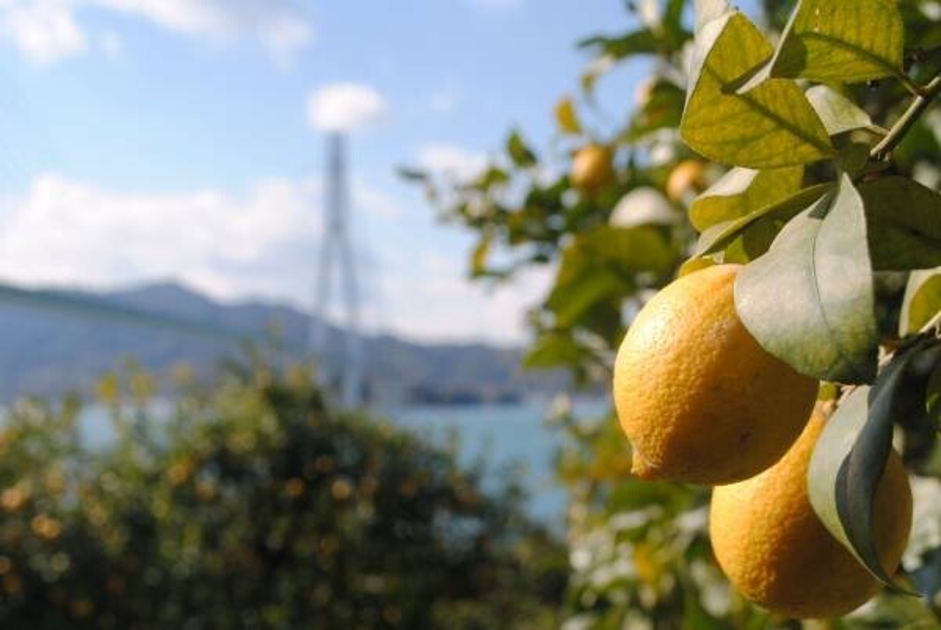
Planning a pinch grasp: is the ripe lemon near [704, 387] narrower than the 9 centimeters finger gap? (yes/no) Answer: yes
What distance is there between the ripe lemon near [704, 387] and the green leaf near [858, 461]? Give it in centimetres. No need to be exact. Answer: The segment joining the ripe lemon near [704, 387] and the green leaf near [858, 461] has a length of 6 centimeters.
